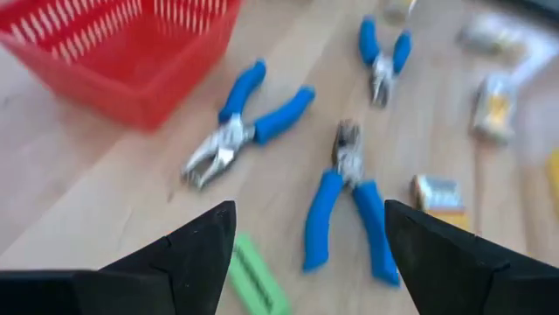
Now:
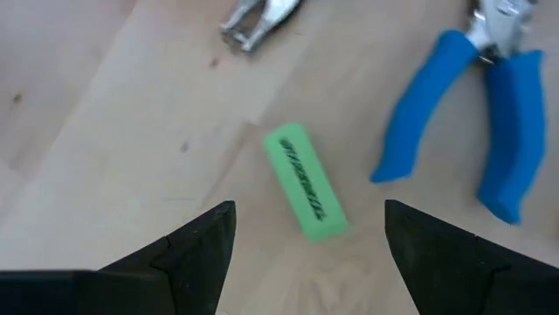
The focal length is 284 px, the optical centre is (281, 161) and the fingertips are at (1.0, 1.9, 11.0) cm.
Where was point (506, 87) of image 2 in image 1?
[364, 199]
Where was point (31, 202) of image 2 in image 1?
out of view
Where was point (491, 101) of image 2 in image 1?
[360, 210]
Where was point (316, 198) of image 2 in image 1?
[265, 291]
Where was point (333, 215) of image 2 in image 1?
[280, 301]
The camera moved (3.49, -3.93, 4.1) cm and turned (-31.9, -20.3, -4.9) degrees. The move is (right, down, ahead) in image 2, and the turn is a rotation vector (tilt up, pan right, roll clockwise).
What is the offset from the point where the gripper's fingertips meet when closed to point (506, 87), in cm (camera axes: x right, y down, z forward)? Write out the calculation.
In image 1: (364, 199)
Lens distortion: small
Corrected for the turn = (364, 199) rotated by (31.9, 20.3, 4.9) degrees = (512, 37)
Parallax in y = 37 - 87 = -50 px
Pixels from centre = 37 - 161 = -124 px
Depth = (focal length * move down - pixels from centre * move ahead) / parallax = (284 * (-3.93) - (-124) * 4.1) / (-50) = (-1116.12 - (-508.4)) / (-50) = -607.72 / (-50) = 12.2 cm
Right of the camera = (x - centre x) * depth / focal length = (506 - 281) * 12.2 / 284 = 9.7 cm
Down from the camera = (y - centre y) * depth / focal length = (87 - 161) * 12.2 / 284 = -3.2 cm
From the fingertips = (right, down, depth) - fingertips = (9.7, -3.2, 12.2) - (1.0, 1.9, 11.0) = (8.7, -5.1, 1.2) cm
If I closed now, would that point be between the fingertips? no
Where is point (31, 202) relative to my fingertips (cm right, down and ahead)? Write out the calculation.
In image 1: out of view, so can't triangulate
Depth: about 17.3 cm
Right of the camera: about -15.4 cm
Down from the camera: about 2.5 cm
From the fingertips = (right, down, depth) - fingertips = (-15.4, 2.5, 17.3) - (1.0, 1.9, 11.0) = (-16.4, 0.6, 6.3) cm
If I closed now, would that point be between the fingertips? no
